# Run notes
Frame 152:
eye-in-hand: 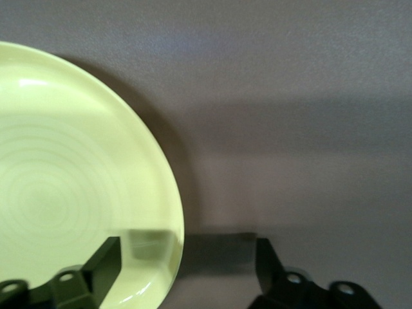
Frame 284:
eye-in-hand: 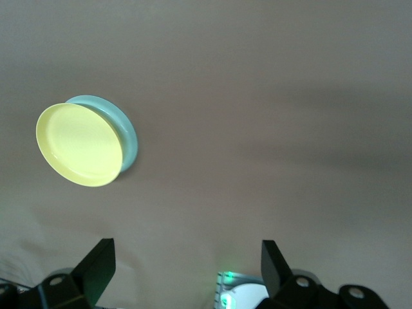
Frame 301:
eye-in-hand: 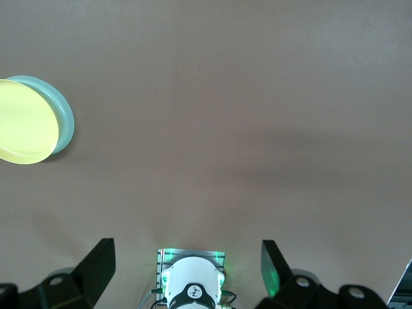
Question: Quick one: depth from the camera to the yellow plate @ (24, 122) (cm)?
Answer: 55.3 cm

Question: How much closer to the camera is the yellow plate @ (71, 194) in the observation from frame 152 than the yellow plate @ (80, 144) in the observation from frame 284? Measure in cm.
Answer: 38.3 cm

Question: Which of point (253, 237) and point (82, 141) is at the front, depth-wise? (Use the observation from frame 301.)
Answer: point (82, 141)

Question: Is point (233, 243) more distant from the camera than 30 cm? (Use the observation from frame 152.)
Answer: no

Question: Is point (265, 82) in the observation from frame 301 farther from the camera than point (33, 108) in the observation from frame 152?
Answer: yes

